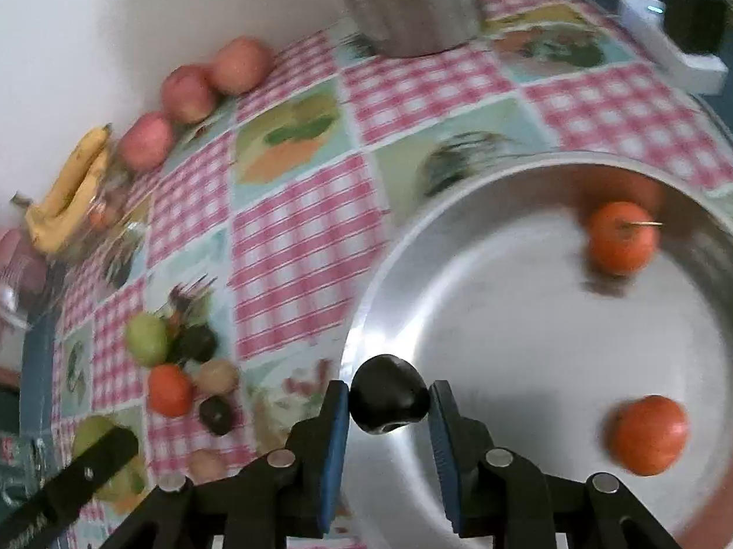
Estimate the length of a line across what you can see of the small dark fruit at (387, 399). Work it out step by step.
Actual size ~ 2.6 cm
Edges: (372, 357), (398, 428)
Size in the image = sqrt((398 - 372)**2 + (428 - 357)**2) = 76 px
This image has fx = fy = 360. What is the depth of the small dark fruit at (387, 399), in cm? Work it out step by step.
Depth = focal length * actual size / size in the image = 360 * 2.6 / 76 = 12.3 cm
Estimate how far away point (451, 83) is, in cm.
23.2
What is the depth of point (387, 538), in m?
0.13
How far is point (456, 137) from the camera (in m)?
0.21
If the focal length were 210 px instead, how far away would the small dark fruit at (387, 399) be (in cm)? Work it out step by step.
Depth = focal length * actual size / size in the image = 210 * 2.6 / 76 = 7.2 cm
